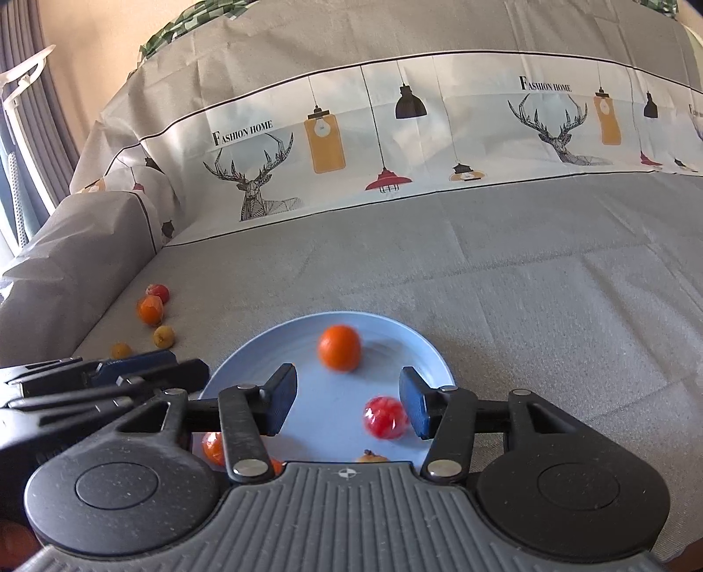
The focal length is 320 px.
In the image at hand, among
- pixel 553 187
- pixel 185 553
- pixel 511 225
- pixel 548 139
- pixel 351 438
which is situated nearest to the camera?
pixel 185 553

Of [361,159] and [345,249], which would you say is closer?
[345,249]

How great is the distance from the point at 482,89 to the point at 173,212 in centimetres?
66.2

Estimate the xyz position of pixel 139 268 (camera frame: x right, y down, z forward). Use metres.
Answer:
(-0.363, -0.047, 0.497)

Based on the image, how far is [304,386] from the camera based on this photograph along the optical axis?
0.869 ft

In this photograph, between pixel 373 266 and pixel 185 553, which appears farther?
pixel 373 266

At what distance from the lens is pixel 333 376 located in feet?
0.870

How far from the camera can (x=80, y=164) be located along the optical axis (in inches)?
21.96

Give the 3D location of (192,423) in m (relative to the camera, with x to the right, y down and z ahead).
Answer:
(-0.045, 0.037, 0.083)

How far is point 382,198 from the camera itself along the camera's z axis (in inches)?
20.17

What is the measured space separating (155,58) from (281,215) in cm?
50.5

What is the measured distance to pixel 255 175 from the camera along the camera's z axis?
60.4cm

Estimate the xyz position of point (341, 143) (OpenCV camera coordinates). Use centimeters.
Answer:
(-1.0, -27.9, 56.4)

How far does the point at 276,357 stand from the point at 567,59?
0.756 meters

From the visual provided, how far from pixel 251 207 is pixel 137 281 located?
0.818 ft

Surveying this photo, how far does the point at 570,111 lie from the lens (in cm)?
47.5

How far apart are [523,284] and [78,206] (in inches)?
26.42

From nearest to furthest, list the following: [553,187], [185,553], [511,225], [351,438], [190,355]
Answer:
[185,553] < [351,438] < [190,355] < [511,225] < [553,187]

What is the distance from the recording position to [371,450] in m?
0.209

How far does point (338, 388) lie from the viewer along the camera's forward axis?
0.842 ft

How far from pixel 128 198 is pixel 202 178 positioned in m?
0.187

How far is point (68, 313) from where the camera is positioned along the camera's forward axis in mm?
327

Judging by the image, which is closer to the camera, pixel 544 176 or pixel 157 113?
pixel 544 176
